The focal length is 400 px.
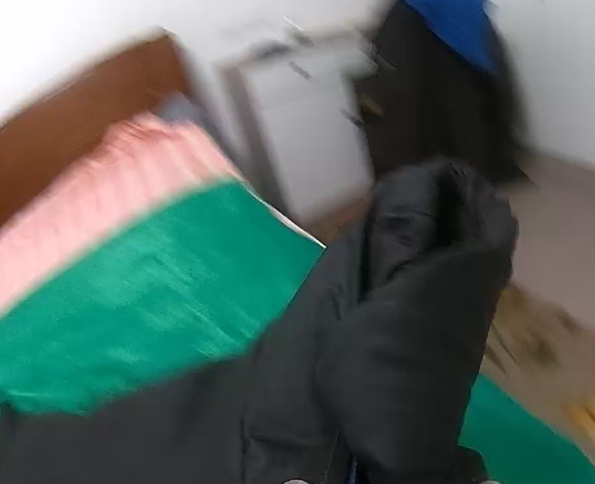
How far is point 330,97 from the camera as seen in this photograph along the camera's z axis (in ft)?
6.457

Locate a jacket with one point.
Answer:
(412, 319)

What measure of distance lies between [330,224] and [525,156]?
130.9cm

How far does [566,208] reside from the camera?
5.730ft

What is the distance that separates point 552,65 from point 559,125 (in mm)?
352

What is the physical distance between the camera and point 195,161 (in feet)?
5.152

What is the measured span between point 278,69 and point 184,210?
42.49 inches

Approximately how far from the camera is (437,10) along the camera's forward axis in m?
1.506

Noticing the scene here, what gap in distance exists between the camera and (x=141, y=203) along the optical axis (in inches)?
54.41

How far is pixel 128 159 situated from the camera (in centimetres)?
179.3

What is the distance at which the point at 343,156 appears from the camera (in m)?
2.103

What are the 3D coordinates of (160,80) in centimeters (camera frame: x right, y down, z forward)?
(-76.7, -87.8, 196.8)

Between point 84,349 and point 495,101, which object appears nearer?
point 84,349

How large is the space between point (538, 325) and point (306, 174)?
1315 millimetres

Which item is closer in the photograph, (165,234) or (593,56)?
(165,234)

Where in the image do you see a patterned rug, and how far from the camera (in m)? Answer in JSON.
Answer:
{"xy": [587, 377], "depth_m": 0.998}

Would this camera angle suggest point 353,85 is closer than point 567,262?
No

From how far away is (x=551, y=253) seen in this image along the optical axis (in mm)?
1517

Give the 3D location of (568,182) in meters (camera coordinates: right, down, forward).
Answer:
(1.488, -0.395, 1.886)
